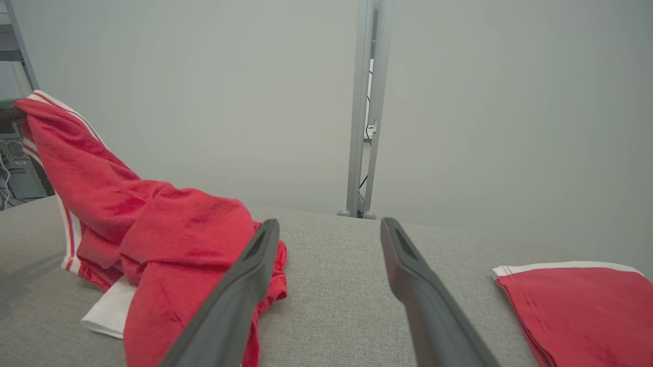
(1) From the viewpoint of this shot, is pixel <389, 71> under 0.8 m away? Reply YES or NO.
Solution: YES
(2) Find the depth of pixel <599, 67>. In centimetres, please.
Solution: I'd estimate 50.0 cm.
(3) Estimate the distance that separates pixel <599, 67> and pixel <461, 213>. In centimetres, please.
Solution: ~42.6 cm
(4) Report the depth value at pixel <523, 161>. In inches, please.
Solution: 23.9 in, roughly.
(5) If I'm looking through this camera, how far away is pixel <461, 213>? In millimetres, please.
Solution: Looks like 693 mm.
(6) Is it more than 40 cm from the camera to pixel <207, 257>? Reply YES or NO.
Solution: NO
